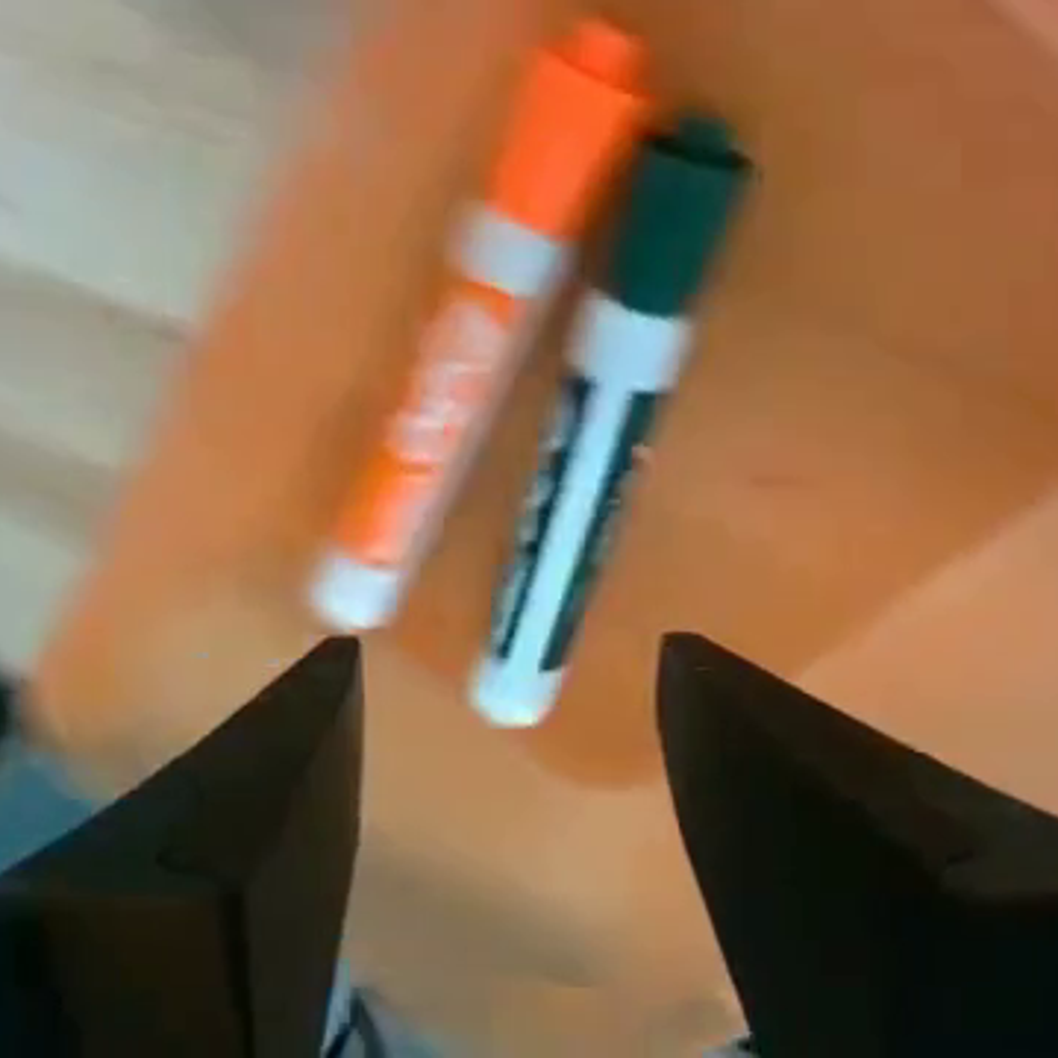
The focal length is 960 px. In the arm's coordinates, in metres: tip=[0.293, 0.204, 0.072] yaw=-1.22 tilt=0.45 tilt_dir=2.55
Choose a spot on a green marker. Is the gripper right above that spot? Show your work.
Green marker: pixel (598, 415)
Where the gripper would land: (643, 432)
Gap right in the picture ≈ -0.008 m
Gap up in the picture ≈ 0.003 m
Picture right, in the arm's axes = (cos(yaw), sin(yaw)) = (cos(-1.22), sin(-1.22)) = (0.344, -0.939)
Picture up, in the arm's axes = (-sin(yaw), cos(yaw)) = (0.939, 0.344)
Move = gap right × picture right + gap up × picture up = -0.008 × (0.344, -0.939) + 0.003 × (0.939, 0.344) = (0.000, 0.009) m
Goal = tip + move = (0.293, 0.204) + (0.000, 0.009) = (0.293, 0.213) m
Distance to move = √(0.000² + 0.009²) = 0.009 m
Lined up (within 0.02 m)? 0.009 < 0.02, so yes
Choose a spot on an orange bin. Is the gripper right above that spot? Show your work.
Orange bin: pixel (915, 354)
Where the gripper would land: (643, 432)
Gap right in the picture ≈ 0.038 m
Gap up in the picture ≈ 0.013 m
Picture right, in the arm's axes = (cos(yaw), sin(yaw)) = (cos(-1.22), sin(-1.22)) = (0.344, -0.939)
Picture up, in the arm's axes = (-sin(yaw), cos(yaw)) = (0.939, 0.344)
Move = gap right × picture right + gap up × picture up = 0.038 × (0.344, -0.939) + 0.013 × (0.939, 0.344) = (0.025, -0.031) m
Goal = tip + move = (0.293, 0.204) + (0.025, -0.031) = (0.318, 0.173) m
Distance to move = √(0.025² + (-0.031)²) = 0.040 m
Lined up (within 0.02 m)? 0.040 ≥ 0.02, so no
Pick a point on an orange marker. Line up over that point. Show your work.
Orange marker: pixel (459, 354)
Where the gripper would land: (643, 432)
Gap right in the picture ≈ -0.032 m
Gap up in the picture ≈ 0.009 m
Picture right, in the arm's axes = (cos(yaw), sin(yaw)) = (cos(-1.22), sin(-1.22)) = (0.344, -0.939)
Picture up, in the arm's axes = (-sin(yaw), cos(yaw)) = (0.939, 0.344)
Move = gap right × picture right + gap up × picture up = -0.032 × (0.344, -0.939) + 0.009 × (0.939, 0.344) = (-0.003, 0.033) m
Goal = tip + move = (0.293, 0.204) + (-0.003, 0.033) = (0.290, 0.237) m
Distance to move = √((-0.003)² + 0.033²) = 0.033 m
Already lined up (within 0.02 m)? 0.033 ≥ 0.02, so no
